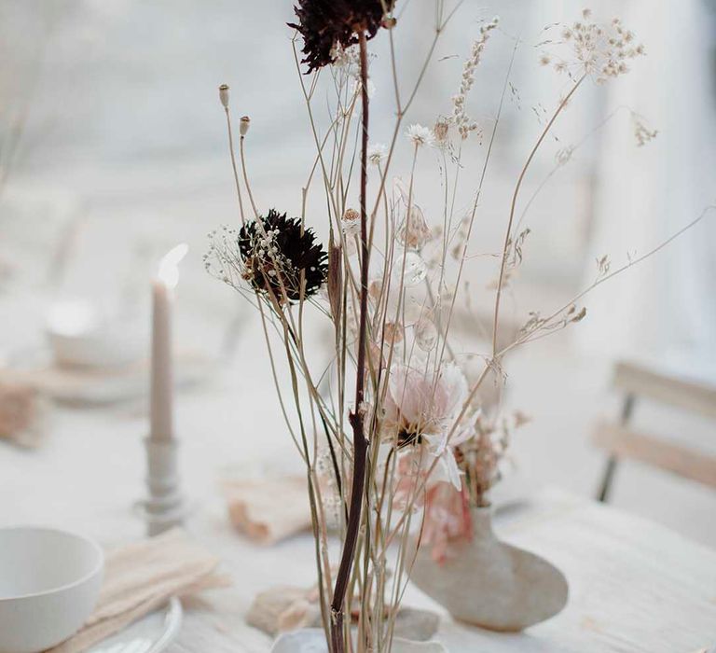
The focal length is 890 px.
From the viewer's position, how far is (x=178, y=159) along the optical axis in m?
3.41

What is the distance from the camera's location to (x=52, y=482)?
43.6 inches

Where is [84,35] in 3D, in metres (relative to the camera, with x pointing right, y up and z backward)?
(-0.87, 0.92, -2.83)

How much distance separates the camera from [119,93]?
308 cm

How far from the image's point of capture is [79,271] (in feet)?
11.0

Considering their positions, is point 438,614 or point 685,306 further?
point 685,306

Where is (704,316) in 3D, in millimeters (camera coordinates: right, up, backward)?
(1336, 38, -3439)

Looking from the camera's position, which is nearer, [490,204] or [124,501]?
[124,501]

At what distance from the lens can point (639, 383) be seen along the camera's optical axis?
1.43m

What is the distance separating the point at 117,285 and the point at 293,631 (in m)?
2.18

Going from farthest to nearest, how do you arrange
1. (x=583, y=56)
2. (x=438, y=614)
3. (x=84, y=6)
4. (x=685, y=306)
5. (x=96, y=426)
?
(x=685, y=306) > (x=84, y=6) > (x=96, y=426) > (x=438, y=614) > (x=583, y=56)

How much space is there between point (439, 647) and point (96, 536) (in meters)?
0.47

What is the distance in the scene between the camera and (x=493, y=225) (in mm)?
4598

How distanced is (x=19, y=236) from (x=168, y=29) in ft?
3.17

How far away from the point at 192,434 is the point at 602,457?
6.52 ft

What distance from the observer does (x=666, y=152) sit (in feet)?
10.8

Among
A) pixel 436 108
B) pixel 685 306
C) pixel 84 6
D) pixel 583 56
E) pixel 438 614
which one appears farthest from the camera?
pixel 436 108

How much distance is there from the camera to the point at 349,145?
2.51 meters

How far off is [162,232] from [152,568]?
1681 mm

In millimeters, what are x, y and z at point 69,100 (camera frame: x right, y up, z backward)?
(-961, 753, -2971)

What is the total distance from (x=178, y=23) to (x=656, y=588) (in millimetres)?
2645

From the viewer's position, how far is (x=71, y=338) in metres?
1.42

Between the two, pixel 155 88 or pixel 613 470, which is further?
pixel 155 88
